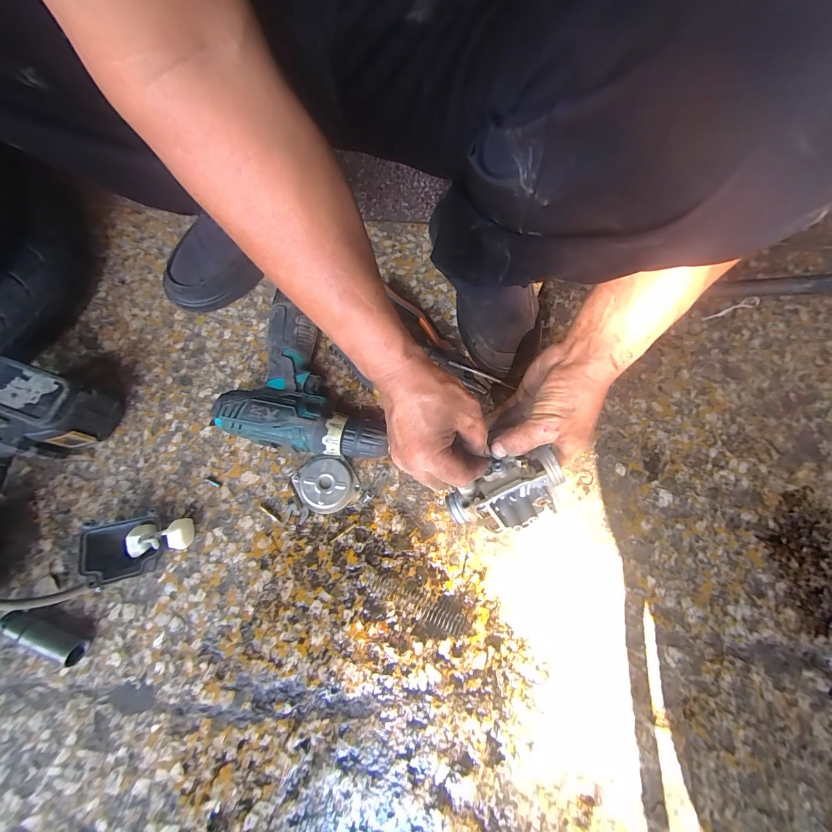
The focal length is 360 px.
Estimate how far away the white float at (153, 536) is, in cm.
36.1
